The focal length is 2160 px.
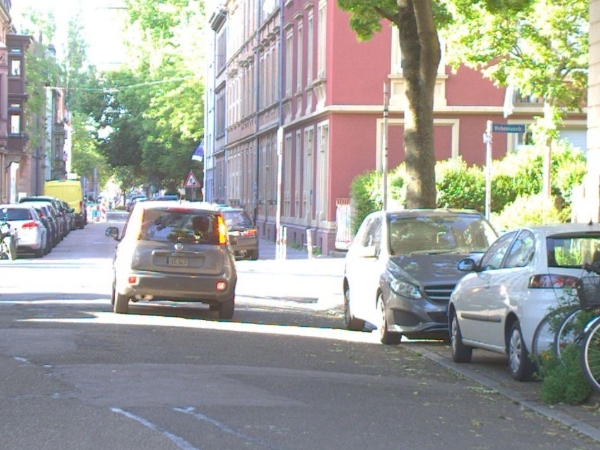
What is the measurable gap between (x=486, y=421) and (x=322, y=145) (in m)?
50.9

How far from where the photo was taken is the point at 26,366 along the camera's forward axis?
1874cm

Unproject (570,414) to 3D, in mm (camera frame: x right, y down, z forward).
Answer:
(2093, 1465, 16843)

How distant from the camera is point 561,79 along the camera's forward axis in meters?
49.7

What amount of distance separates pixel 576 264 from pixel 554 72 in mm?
29084

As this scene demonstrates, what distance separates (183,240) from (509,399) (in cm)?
1083

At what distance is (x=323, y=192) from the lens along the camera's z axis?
218ft

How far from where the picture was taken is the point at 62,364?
18731 mm

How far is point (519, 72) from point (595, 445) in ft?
114

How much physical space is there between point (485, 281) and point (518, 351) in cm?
165

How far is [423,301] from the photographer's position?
2493 centimetres

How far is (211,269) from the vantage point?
28158mm

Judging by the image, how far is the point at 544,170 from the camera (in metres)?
54.1

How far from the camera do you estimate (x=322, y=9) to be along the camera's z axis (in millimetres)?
67769

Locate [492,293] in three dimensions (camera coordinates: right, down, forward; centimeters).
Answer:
(189, 67, 2132)

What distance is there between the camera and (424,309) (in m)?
25.0

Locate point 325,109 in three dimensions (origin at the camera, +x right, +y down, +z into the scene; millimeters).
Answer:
(776, -3457, 65093)
